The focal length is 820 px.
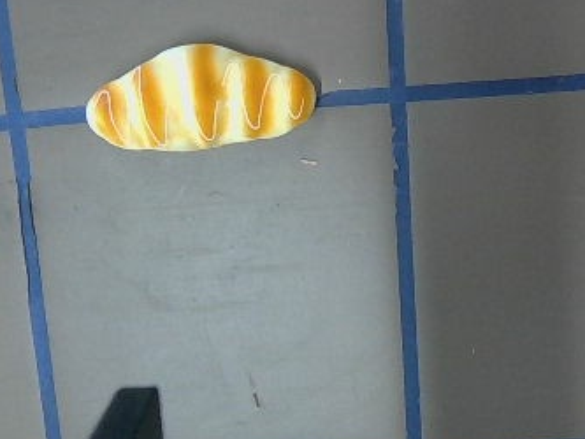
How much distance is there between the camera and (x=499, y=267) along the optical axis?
52.0cm

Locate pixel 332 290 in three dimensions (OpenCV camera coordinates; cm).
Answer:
(2.6, 4.6, 53.3)

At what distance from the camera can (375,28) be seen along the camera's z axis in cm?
49.8

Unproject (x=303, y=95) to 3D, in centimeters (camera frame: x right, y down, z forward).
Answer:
(0.6, -7.4, 49.0)

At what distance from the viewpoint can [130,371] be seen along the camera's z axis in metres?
0.556

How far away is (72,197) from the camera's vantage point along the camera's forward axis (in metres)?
0.537

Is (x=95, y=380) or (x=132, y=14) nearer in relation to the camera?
(x=132, y=14)

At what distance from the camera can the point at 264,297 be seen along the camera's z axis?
0.538m

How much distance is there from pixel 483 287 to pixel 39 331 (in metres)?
0.293

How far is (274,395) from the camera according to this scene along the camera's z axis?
55.1 centimetres

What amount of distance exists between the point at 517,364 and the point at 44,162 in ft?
1.086

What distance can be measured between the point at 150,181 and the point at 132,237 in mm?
39

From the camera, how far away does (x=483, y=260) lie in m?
0.520

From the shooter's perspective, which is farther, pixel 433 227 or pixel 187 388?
pixel 187 388

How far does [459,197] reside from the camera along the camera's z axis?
0.514m

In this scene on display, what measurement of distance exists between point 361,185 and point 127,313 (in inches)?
6.89

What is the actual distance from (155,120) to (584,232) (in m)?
0.274

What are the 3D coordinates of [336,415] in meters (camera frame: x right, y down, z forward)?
(0.029, 0.130, 0.549)

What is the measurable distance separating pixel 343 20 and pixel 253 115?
82 mm

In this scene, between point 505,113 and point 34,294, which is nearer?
point 505,113

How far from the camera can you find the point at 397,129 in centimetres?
50.9
